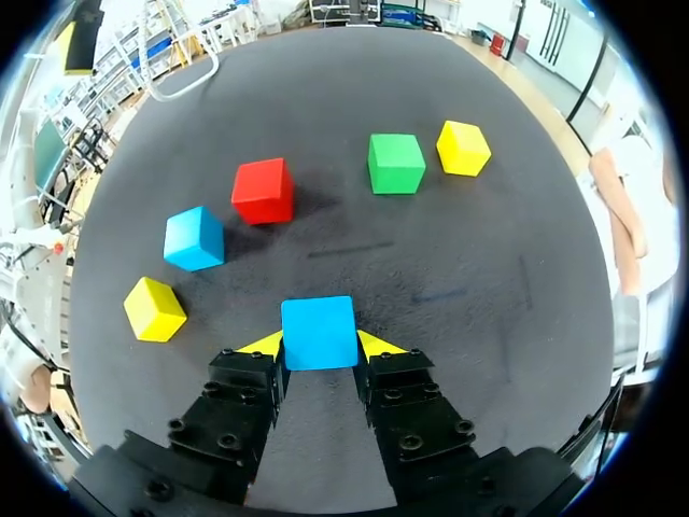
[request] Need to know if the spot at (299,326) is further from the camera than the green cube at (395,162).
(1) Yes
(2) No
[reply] 2
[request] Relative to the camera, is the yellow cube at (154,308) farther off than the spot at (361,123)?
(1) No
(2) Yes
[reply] 1
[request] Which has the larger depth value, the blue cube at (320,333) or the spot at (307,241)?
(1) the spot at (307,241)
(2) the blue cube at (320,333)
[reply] 1
